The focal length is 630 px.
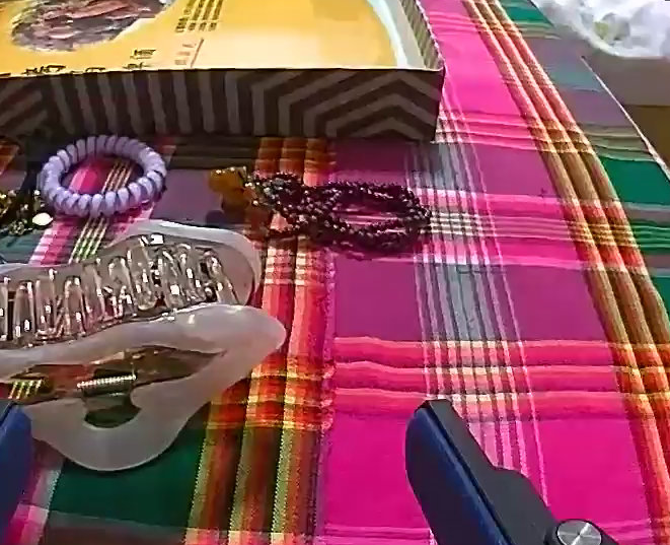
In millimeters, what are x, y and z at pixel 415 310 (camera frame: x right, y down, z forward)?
(26, 12, 204)

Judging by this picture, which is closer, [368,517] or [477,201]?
[368,517]

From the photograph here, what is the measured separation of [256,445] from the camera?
0.162 metres

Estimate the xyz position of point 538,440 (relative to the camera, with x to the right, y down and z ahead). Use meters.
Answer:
(0.060, 0.048, 0.169)

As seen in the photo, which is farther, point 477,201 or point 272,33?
point 272,33

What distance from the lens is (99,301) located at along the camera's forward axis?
0.135 meters

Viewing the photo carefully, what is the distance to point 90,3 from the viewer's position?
392mm

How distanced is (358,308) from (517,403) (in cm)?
6.0

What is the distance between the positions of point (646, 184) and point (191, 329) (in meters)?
0.230

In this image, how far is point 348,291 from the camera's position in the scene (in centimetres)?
20.8

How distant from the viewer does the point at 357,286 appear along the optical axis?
210 mm

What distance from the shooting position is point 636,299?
0.213 meters

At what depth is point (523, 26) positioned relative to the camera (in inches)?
15.62

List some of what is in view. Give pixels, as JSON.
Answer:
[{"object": "dark purple bead string", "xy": [342, 209]}]

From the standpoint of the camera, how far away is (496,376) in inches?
7.33

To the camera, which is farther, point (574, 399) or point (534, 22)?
point (534, 22)

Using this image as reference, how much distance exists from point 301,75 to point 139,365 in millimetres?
151

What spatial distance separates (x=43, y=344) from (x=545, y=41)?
1.216ft
